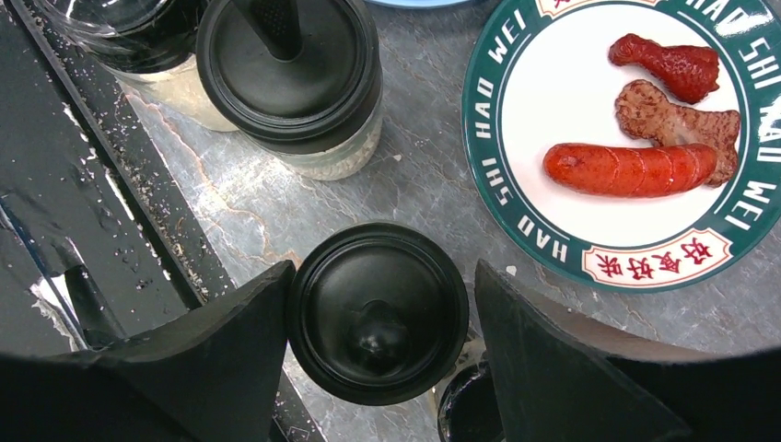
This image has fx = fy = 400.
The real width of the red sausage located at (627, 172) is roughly 2.6 centimeters.
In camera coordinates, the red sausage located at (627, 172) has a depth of 21.3 centimeters.
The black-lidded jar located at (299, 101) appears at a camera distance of 13.0 centimeters.
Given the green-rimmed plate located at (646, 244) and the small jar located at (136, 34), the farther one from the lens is the green-rimmed plate.
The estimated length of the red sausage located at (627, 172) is 9.0 centimeters.
